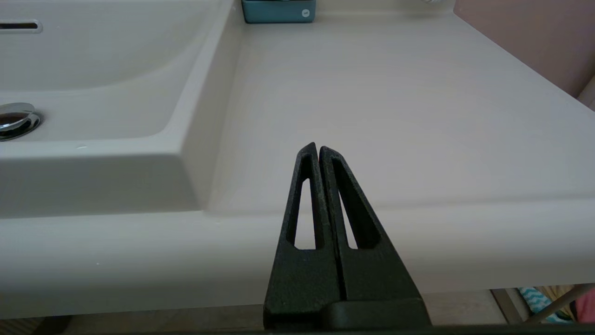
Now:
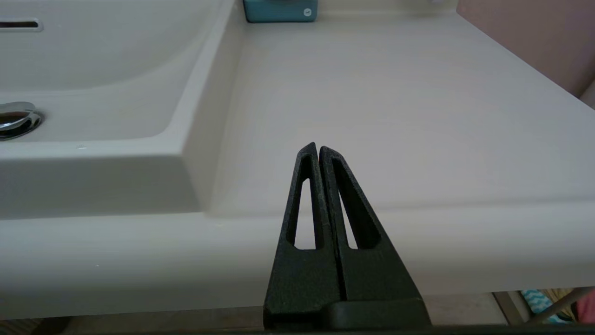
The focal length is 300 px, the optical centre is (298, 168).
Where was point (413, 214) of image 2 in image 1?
[411, 213]
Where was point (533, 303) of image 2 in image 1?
[532, 302]
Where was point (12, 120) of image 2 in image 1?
[11, 121]
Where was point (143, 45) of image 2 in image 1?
[142, 46]
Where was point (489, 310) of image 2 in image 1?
[488, 310]
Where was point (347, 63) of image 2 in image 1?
[345, 63]
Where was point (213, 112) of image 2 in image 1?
[211, 112]
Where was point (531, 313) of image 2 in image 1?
[529, 313]
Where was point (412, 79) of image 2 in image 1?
[410, 79]
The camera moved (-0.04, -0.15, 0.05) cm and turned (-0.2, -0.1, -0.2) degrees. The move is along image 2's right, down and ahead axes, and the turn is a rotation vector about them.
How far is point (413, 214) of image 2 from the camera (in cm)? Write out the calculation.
In image 1: (411, 213)
Lens distortion: small
Corrected for the turn = (411, 213) rotated by (0.2, 0.1, 0.2) degrees = (411, 212)
Parallax in x = 411 − 413 = -2 px, too small to triangulate
Estimated depth ≈ 20.1 cm
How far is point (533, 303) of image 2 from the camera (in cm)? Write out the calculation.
In image 1: (532, 302)
Lens distortion: small
Corrected for the turn = (532, 302) rotated by (0.2, 0.1, 0.2) degrees = (532, 302)
Parallax in x = 532 − 533 = -1 px, too small to triangulate
Estimated depth ≈ 78.8 cm
